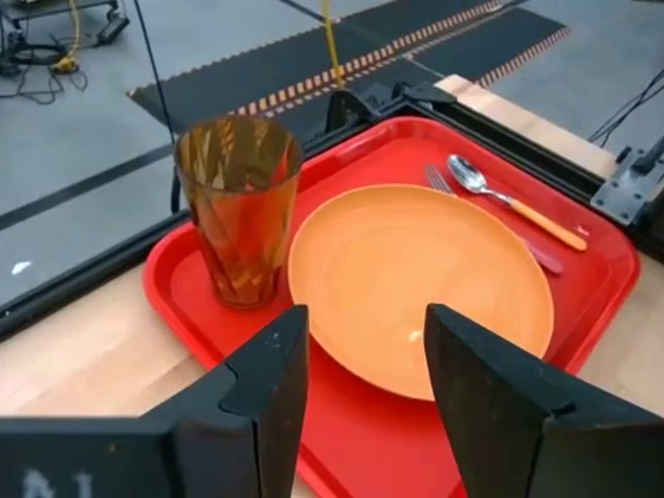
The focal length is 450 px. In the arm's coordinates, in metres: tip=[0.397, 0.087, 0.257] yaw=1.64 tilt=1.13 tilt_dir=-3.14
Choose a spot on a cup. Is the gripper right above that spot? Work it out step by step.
Cup: at (239, 207)
Spot straight below the gripper: below the image
Offset right in the image ≈ -0.055 m
Offset up in the image ≈ 0.172 m
Image right, in the arm's axes = (cos(yaw), sin(yaw)) = (cos(1.64), sin(1.64)) = (-0.069, 0.998)
Image up, in the arm's axes = (-sin(yaw), cos(yaw)) = (-0.998, -0.069)
Move = offset right × image right + offset up × image up = -0.055 × (-0.069, 0.998) + 0.172 × (-0.998, -0.069) = (-0.168, -0.067) m
Goal = tip + move = (0.397, 0.087) + (-0.168, -0.067) = (0.229, 0.020) m
Length of the move = √((-0.168)² + (-0.067)²) = 0.181 m
Lined up (within 0.02 m)? 0.181 ≥ 0.02, so no
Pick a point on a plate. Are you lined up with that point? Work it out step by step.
Plate: at (415, 282)
Spot straight below the gripper: below the image
Offset right in the image ≈ 0.110 m
Offset up in the image ≈ 0.230 m
Image right, in the arm's axes = (cos(yaw), sin(yaw)) = (cos(1.64), sin(1.64)) = (-0.069, 0.998)
Image up, in the arm's axes = (-sin(yaw), cos(yaw)) = (-0.998, -0.069)
Move = offset right × image right + offset up × image up = 0.110 × (-0.069, 0.998) + 0.230 × (-0.998, -0.069) = (-0.237, 0.094) m
Goal = tip + move = (0.397, 0.087) + (-0.237, 0.094) = (0.160, 0.181) m
Length of the move = √((-0.237)² + 0.094²) = 0.255 m
Lined up (within 0.02 m)? 0.255 ≥ 0.02, so no
